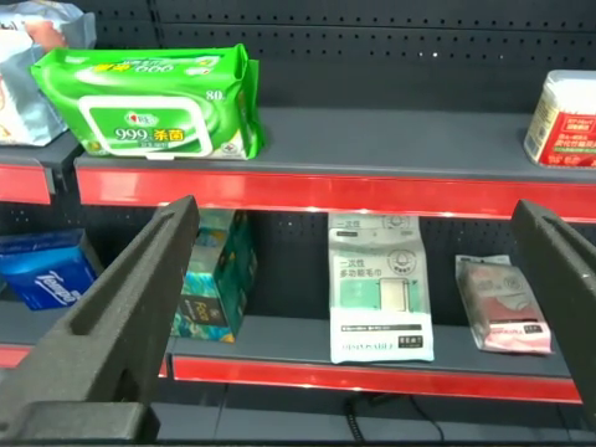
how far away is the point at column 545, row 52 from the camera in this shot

58.8 cm

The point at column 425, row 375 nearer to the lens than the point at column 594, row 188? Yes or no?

no

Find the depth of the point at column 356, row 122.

49.6 cm

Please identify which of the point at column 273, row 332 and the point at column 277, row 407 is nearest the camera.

the point at column 273, row 332

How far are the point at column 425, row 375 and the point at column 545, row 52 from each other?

54.4 cm

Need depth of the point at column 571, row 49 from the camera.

58.0 cm

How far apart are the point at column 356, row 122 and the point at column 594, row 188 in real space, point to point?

26.4 cm

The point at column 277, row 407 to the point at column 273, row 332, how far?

34.7 cm

